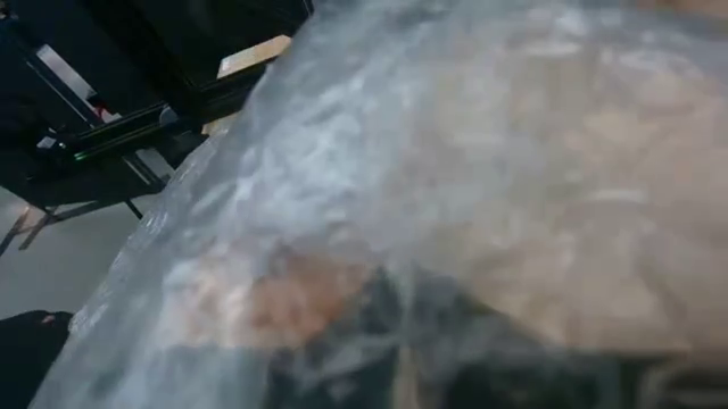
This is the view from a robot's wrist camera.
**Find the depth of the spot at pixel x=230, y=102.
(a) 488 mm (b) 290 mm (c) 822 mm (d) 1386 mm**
a

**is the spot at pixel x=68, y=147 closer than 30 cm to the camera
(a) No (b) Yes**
a

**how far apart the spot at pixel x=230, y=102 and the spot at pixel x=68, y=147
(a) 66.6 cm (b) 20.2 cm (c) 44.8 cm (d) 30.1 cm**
d

